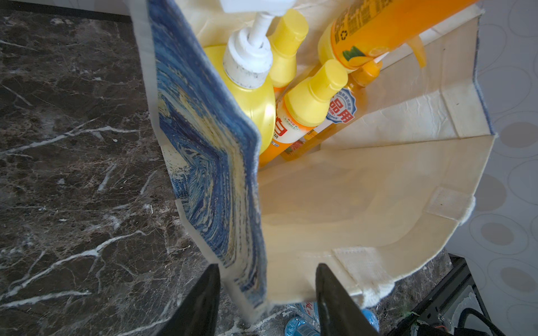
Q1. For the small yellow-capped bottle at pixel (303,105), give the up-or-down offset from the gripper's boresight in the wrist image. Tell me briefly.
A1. 5.4 cm up in the wrist view.

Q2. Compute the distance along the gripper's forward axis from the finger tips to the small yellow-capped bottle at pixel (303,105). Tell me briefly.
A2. Approximately 13.9 cm.

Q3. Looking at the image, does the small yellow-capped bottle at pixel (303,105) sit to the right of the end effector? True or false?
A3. True

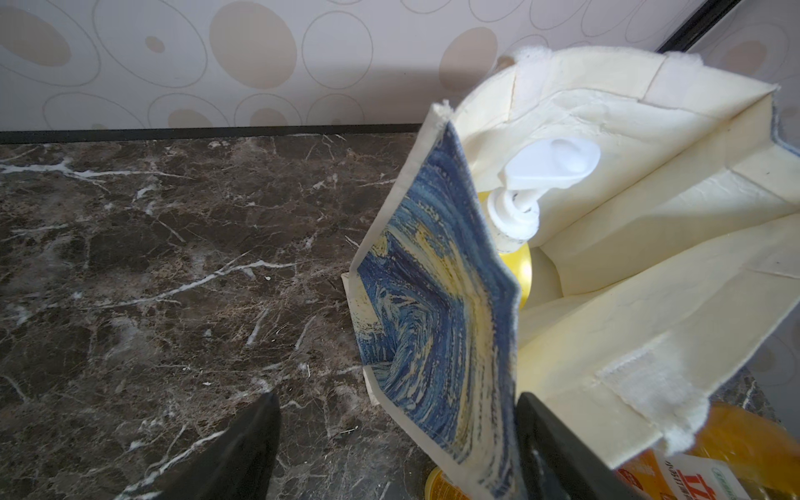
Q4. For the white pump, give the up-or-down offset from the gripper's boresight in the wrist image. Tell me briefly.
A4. 6.4 cm up in the wrist view.

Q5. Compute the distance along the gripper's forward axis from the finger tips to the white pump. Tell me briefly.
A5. Approximately 6.4 cm.

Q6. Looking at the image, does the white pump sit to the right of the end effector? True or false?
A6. True

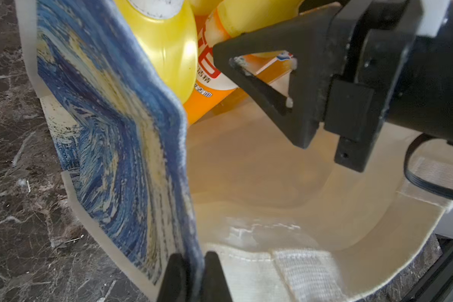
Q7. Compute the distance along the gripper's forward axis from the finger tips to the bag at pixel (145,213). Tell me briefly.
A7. Approximately 2.5 cm.

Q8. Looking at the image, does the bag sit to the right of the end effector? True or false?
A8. False

